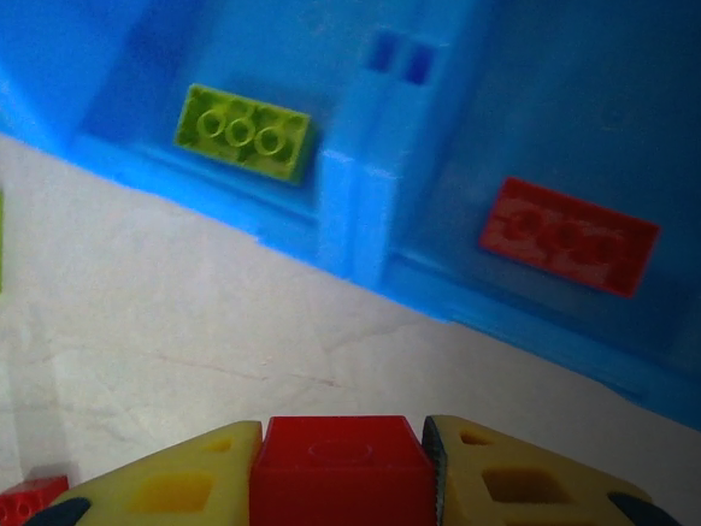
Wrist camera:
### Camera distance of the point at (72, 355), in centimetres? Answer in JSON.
{"estimate_cm": 27.1}

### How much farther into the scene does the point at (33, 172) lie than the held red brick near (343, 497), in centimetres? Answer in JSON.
{"estimate_cm": 20.1}

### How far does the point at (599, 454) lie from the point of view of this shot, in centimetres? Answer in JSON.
{"estimate_cm": 22.0}

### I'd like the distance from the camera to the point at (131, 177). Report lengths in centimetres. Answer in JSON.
{"estimate_cm": 20.4}

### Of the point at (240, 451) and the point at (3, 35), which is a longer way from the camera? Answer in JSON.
{"estimate": "point at (3, 35)"}

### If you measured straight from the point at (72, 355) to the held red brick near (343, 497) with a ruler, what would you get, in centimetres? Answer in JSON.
{"estimate_cm": 25.4}

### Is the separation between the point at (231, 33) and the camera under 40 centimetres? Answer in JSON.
{"estimate": true}

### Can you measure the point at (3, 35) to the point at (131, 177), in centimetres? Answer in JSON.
{"estimate_cm": 6.5}

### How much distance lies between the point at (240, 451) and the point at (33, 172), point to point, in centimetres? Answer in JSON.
{"estimate_cm": 27.8}

